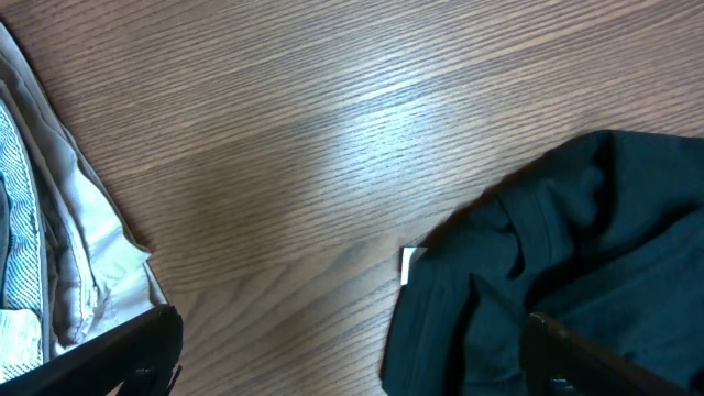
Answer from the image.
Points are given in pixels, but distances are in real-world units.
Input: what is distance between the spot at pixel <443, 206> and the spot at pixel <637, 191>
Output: About 118 millimetres.
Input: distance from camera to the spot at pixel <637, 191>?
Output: About 220 millimetres.
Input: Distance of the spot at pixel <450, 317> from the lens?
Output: About 248 millimetres.
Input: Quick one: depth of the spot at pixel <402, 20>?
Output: About 235 millimetres.
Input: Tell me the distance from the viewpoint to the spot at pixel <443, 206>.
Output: About 252 millimetres.
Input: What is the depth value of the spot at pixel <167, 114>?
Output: About 233 millimetres.
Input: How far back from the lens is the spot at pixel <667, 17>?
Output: About 246 millimetres.
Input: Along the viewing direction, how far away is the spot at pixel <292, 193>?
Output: About 244 millimetres.
